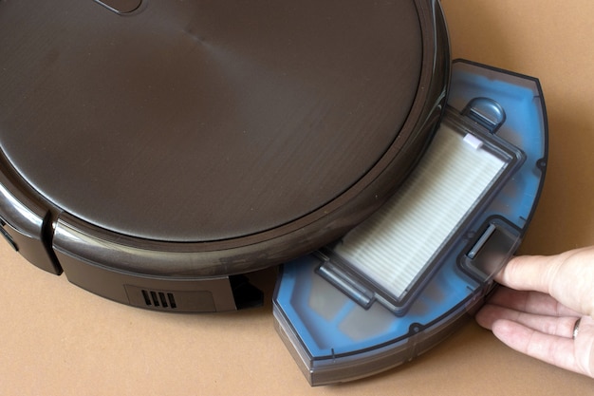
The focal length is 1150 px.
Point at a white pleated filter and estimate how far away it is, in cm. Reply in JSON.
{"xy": [422, 212], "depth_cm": 67.2}
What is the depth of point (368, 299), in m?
0.654
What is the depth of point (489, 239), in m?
0.663
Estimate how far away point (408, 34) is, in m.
0.699
